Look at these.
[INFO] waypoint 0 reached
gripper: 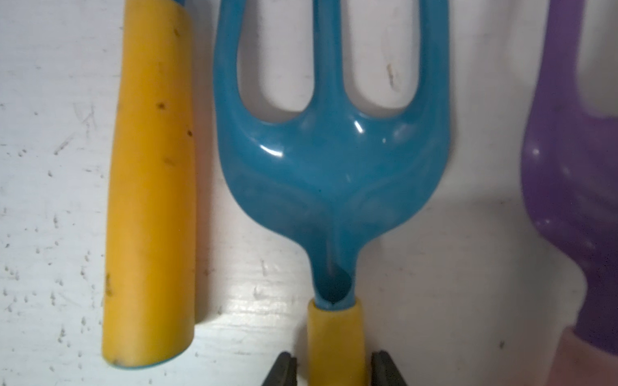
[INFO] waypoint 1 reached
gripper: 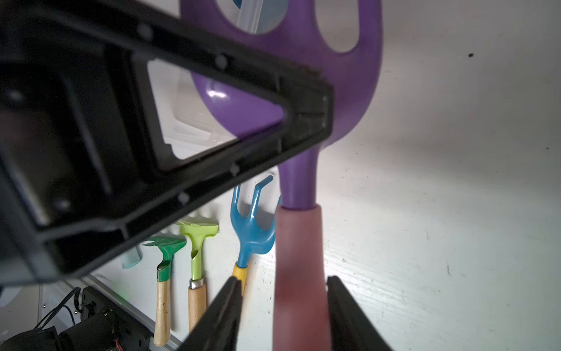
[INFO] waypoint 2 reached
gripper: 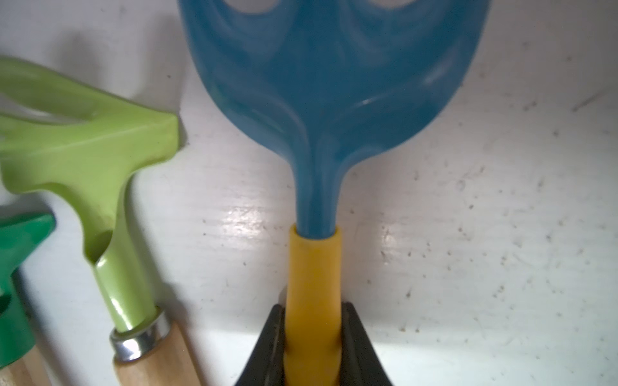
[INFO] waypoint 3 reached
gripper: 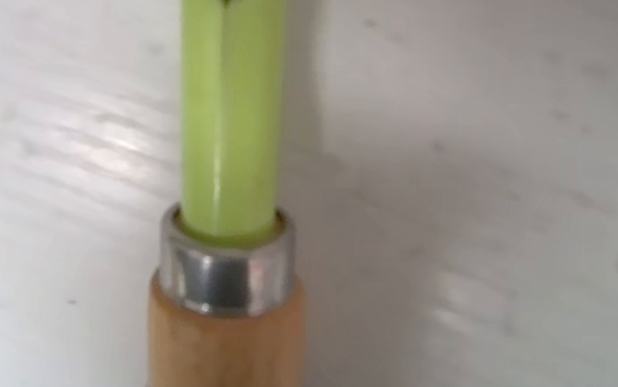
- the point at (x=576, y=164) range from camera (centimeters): 8.3
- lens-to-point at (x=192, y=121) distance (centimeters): 6.2
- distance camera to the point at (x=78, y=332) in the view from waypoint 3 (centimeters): 8.9
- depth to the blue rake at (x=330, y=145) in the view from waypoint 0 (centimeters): 8.5
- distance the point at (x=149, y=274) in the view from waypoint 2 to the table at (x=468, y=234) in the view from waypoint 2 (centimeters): 13.1
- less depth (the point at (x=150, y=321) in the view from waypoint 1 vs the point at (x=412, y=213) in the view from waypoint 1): point at (x=412, y=213) in the view from waypoint 1
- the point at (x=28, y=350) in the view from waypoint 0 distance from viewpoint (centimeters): 11.6
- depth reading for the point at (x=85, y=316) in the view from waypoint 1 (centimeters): 38.7
